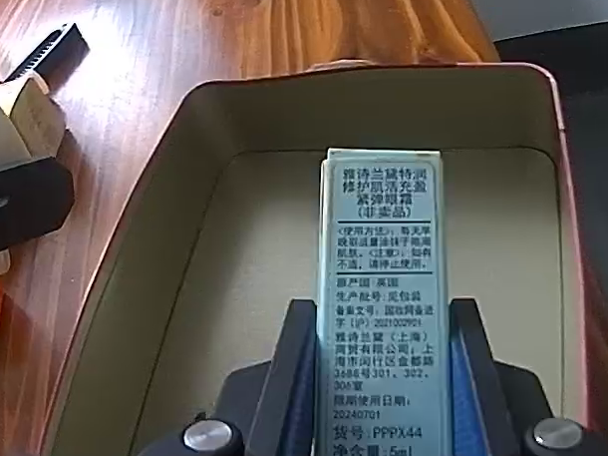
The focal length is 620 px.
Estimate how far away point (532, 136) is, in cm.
29.1
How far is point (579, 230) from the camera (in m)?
0.200
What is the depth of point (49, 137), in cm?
36.7
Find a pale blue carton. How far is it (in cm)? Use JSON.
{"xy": [384, 319], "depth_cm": 10.9}
